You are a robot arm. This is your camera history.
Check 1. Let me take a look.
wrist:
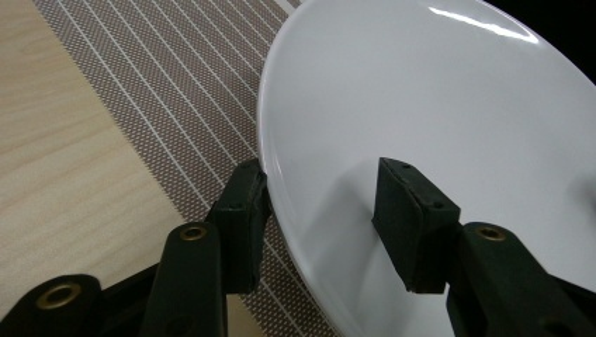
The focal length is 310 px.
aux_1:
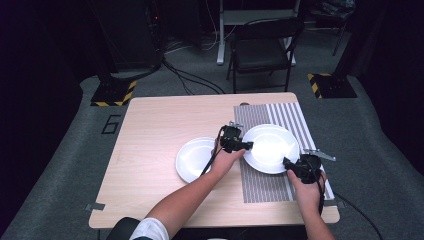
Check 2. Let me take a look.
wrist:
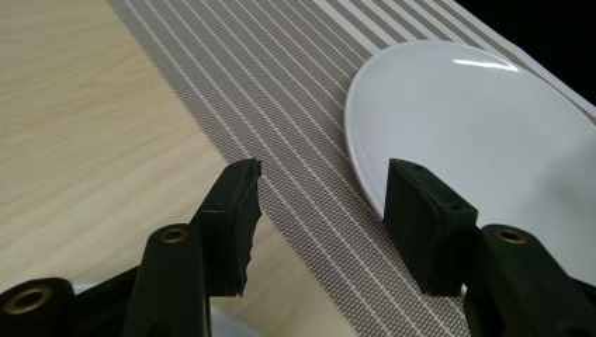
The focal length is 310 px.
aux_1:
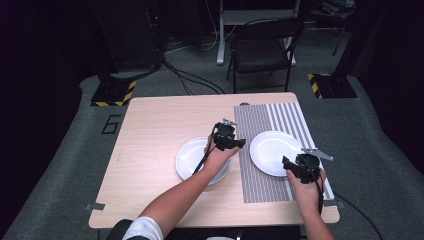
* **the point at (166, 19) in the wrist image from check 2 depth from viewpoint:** 8.9 inches
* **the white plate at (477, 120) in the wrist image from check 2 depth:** 9.2 inches
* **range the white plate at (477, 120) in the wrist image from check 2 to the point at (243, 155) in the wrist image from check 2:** 7.1 inches
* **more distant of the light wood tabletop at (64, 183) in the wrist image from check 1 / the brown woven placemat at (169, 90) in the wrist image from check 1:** The brown woven placemat
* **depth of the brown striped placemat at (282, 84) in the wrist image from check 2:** 8.4 inches
